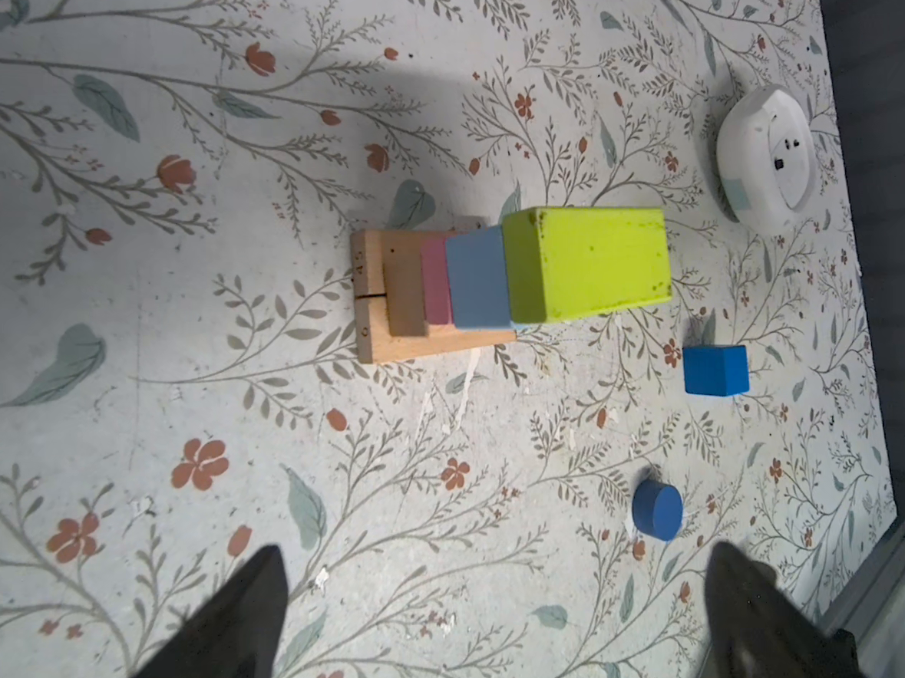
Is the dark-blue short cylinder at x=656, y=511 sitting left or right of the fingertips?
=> right
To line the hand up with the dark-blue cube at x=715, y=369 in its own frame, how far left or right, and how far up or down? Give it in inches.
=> right 5.8, then down 4.4
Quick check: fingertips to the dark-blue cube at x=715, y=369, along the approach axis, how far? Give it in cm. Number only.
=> 21.4
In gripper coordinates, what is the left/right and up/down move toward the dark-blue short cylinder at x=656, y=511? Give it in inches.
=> right 3.8, then down 6.3
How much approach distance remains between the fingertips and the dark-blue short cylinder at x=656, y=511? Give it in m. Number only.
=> 0.150
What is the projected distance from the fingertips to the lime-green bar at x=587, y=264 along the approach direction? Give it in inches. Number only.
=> 2.9
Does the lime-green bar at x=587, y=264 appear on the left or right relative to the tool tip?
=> right
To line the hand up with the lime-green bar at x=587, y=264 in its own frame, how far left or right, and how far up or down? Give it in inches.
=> right 1.1, then up 0.9
